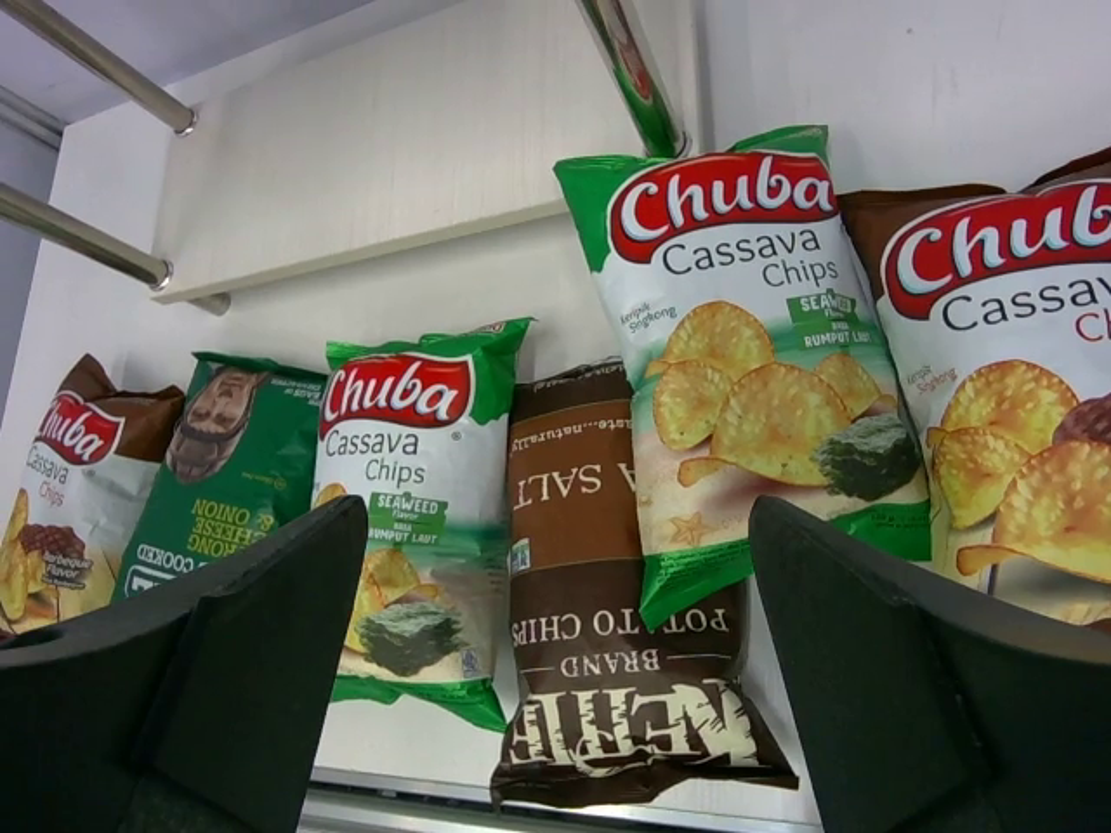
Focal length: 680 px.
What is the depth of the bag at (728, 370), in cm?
35.9
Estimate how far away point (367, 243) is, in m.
0.510
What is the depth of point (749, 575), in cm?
36.9
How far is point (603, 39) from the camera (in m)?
0.334
